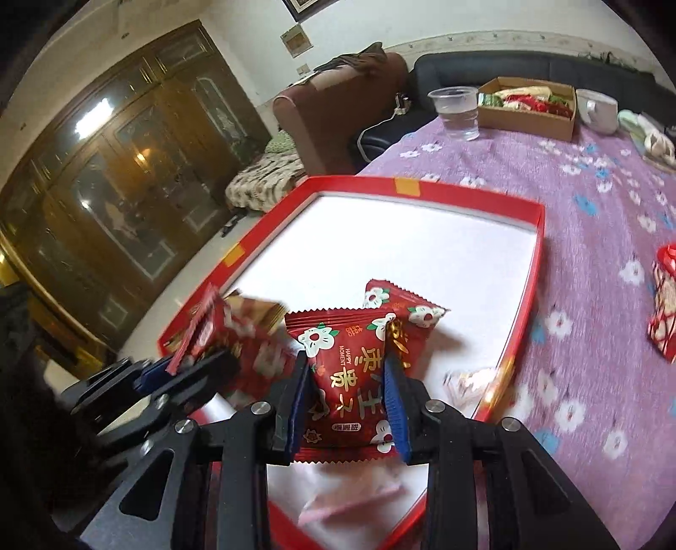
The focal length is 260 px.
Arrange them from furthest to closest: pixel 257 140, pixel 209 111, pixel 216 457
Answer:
pixel 257 140
pixel 209 111
pixel 216 457

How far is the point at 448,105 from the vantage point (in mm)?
275

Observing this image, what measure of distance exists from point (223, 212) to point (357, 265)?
3.02 m

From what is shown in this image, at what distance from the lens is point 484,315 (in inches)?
5.59

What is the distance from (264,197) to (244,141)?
1387 mm

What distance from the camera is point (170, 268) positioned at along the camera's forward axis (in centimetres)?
244.9

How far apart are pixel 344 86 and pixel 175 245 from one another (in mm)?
2401

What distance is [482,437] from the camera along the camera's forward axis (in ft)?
0.21

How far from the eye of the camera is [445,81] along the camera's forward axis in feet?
3.29

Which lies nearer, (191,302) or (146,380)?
(146,380)

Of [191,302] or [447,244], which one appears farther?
[191,302]

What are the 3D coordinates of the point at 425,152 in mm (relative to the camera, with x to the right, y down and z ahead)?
(108, -185, 300)

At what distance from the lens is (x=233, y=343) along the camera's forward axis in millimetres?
133

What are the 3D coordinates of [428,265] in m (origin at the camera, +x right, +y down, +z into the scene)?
(0.061, -0.019, 0.181)

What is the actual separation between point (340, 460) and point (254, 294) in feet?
0.60

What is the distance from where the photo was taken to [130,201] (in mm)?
1880

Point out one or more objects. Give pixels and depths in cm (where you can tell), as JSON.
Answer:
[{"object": "purple cloth", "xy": [592, 211]}, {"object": "red tray", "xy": [460, 193], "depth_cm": 19.0}, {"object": "cardboard box", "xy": [527, 120], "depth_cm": 24.4}]

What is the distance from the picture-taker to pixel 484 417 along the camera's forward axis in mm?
90
